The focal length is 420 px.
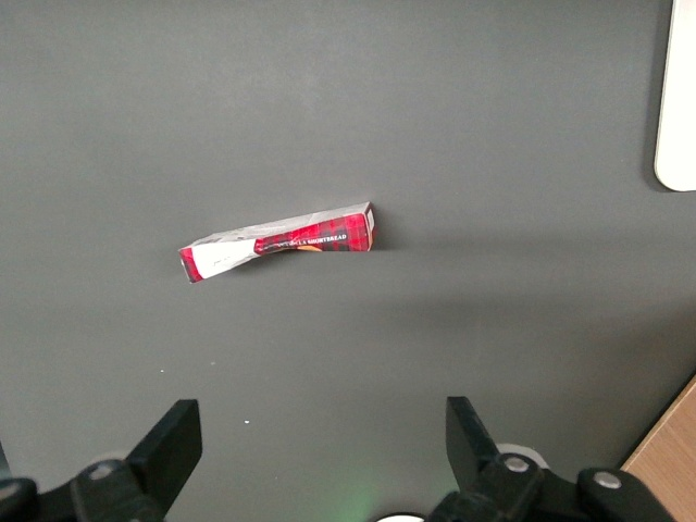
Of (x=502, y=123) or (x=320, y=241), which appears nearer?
(x=320, y=241)

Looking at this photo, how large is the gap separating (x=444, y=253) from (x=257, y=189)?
0.253 metres

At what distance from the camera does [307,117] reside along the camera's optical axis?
50.7 centimetres

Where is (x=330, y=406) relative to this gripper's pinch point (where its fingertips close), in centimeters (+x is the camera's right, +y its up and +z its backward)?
(-2.0, -15.5, -46.2)

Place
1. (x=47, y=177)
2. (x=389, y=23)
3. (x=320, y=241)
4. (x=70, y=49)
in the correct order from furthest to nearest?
(x=47, y=177) → (x=70, y=49) → (x=389, y=23) → (x=320, y=241)

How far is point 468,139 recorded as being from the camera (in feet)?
1.634

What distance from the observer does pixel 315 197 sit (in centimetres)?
53.5

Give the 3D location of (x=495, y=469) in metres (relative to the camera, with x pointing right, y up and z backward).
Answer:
(0.036, -0.050, -0.104)

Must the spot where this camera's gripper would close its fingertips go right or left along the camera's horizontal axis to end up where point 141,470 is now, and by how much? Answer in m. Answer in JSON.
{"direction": "left", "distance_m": 0.044}

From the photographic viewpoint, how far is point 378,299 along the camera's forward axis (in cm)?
56.9

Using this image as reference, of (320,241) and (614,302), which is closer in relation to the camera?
(320,241)

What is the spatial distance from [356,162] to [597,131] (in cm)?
28.2

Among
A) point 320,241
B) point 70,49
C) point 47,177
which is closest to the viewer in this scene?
point 320,241

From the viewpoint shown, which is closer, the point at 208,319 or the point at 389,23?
the point at 389,23

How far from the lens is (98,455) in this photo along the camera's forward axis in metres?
0.694

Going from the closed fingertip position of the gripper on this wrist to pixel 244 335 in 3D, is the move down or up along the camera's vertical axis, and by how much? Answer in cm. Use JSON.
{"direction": "down", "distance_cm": 4.6}

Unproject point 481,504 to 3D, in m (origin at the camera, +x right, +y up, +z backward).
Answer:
(0.026, -0.048, -0.084)

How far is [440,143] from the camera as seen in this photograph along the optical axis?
50.2cm

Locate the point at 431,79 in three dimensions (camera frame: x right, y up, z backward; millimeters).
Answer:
(92, 215, -483)

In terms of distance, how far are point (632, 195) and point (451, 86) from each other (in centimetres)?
25.2

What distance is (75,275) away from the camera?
0.598 m

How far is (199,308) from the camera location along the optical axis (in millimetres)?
597

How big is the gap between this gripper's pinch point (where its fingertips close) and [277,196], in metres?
0.410

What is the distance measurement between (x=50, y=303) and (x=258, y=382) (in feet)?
1.067

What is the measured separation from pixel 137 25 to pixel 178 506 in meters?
0.726

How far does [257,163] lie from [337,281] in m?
0.183

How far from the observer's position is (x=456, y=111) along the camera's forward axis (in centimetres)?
49.0
